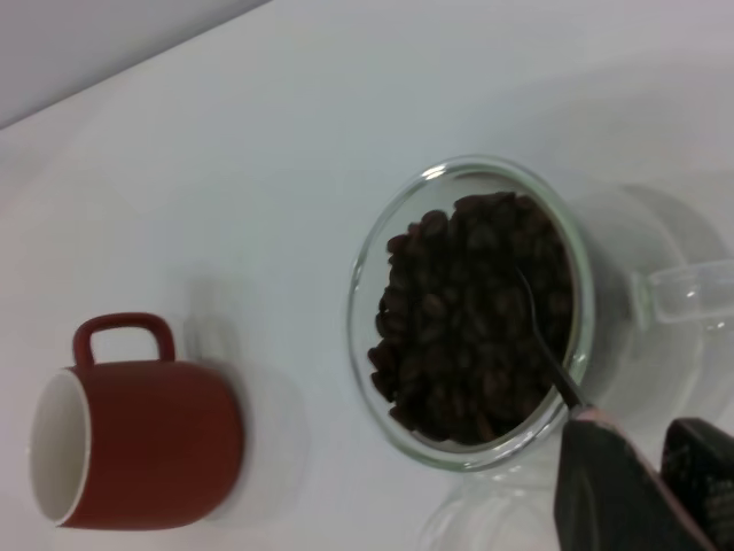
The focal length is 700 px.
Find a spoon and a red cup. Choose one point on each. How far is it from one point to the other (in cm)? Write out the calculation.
Spoon: at (567, 383), depth ~ 17.0 cm
Red cup: at (139, 441), depth ~ 34.0 cm
Gap in the image plane ~ 16.6 cm
Depth gap = 34.0 - 17.0 = 17.0 cm
Straight-line distance = sqrt(gap in the image plane**2 + depth gap**2) = sqrt(16.6**2 + 17.0**2) = 23.8 cm
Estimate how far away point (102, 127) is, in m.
0.598
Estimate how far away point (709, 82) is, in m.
0.234
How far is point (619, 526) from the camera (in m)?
0.090
